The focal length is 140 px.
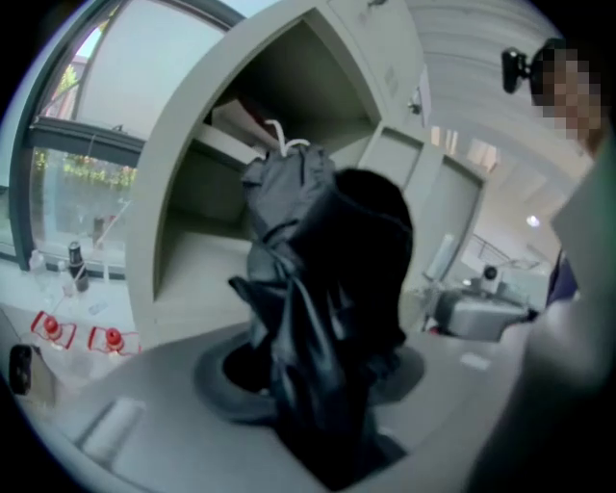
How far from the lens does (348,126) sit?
0.29 m

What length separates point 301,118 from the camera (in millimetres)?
369

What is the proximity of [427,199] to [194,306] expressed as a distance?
1.364 ft

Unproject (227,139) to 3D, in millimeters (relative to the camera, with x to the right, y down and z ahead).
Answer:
(-99, -131, 140)

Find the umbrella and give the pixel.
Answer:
(323, 290)

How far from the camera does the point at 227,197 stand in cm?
48.9

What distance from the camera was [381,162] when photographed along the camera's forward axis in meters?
0.25

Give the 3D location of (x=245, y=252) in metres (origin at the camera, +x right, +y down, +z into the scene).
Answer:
(-0.167, 0.018, 0.369)

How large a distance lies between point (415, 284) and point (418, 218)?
123 mm

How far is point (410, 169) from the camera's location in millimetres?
225

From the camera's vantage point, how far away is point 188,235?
11.37 inches

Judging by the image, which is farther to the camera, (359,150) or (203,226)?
(203,226)

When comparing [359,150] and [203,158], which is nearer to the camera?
[359,150]

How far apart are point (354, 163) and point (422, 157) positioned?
0.446 ft

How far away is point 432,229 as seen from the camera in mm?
220

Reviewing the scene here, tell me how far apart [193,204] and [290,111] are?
1.464 feet

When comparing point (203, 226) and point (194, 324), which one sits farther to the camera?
point (203, 226)

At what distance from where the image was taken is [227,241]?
37.9cm
